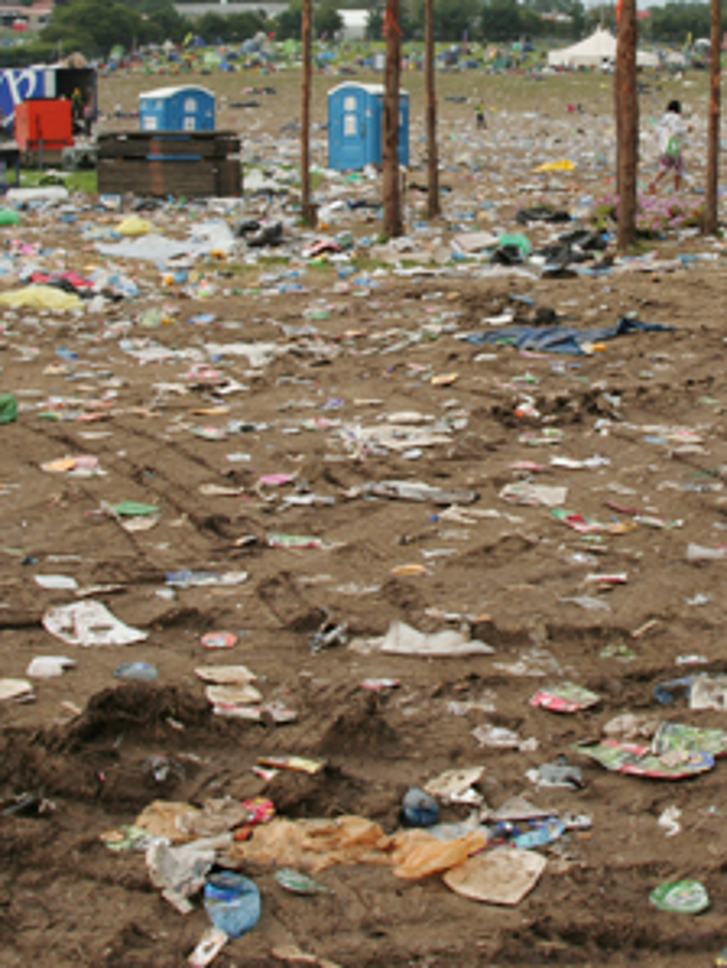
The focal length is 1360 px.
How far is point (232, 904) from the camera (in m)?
2.426
